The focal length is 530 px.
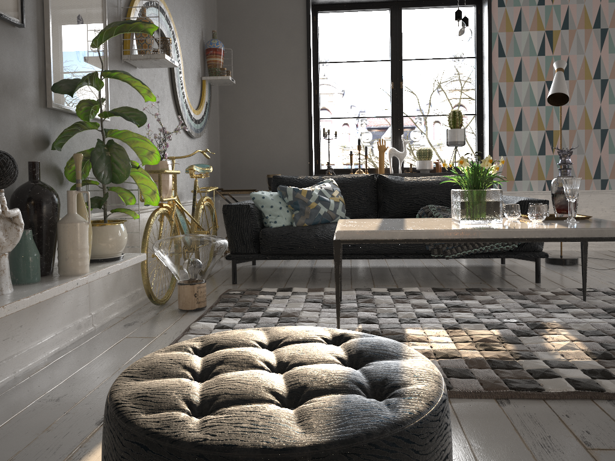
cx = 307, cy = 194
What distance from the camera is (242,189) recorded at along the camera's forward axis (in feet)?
16.8

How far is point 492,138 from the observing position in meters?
5.30

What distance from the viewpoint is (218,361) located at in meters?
1.20

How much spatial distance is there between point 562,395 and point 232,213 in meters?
2.55

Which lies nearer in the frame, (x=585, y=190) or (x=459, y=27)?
(x=459, y=27)

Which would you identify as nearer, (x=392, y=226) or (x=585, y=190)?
(x=392, y=226)

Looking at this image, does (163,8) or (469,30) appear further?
(163,8)

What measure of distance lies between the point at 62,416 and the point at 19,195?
0.83m

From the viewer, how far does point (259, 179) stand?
550cm

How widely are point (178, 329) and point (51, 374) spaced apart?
0.70 meters

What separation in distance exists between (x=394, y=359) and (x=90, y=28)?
237 cm

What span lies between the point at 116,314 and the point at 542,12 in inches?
187

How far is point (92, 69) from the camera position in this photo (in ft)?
9.04

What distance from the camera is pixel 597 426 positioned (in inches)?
62.4

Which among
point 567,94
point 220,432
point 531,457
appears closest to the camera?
point 220,432

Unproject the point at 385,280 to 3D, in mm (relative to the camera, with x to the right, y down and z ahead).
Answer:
(573, 633, 3916)

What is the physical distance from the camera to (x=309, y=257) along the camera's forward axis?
12.4ft

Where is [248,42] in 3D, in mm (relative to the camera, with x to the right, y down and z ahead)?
(-608, -1556, 5461)

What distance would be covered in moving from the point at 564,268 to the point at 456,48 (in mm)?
33780

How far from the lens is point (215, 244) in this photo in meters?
2.99

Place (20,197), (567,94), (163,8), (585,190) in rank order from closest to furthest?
(20,197) → (163,8) → (567,94) → (585,190)

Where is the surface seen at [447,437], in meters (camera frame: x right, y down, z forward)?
(0.27, 0.46, 1.01)

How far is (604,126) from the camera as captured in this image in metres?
5.22
